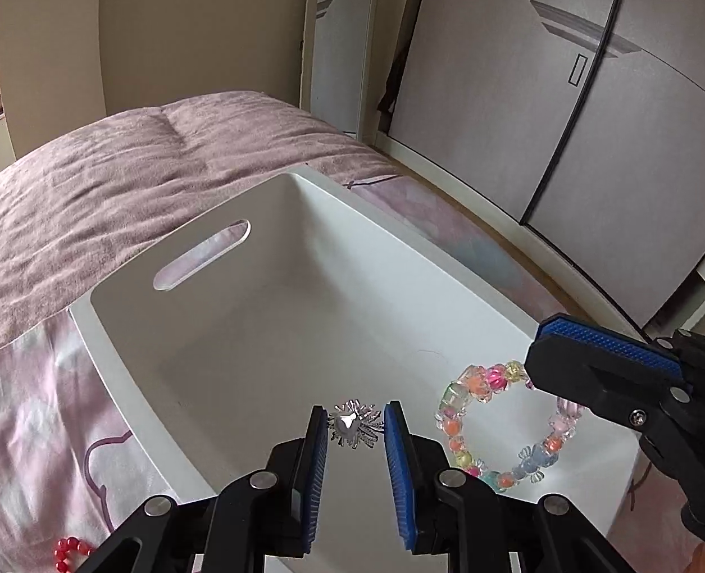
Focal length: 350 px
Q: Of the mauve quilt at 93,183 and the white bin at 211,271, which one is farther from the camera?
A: The mauve quilt
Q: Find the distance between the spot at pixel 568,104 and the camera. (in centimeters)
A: 100.8 cm
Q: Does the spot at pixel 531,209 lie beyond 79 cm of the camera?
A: Yes
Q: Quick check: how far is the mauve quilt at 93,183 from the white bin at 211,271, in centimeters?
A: 34.0 cm
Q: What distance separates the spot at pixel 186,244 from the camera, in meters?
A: 0.199 m
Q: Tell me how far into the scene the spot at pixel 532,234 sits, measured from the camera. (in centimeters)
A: 138.1 cm
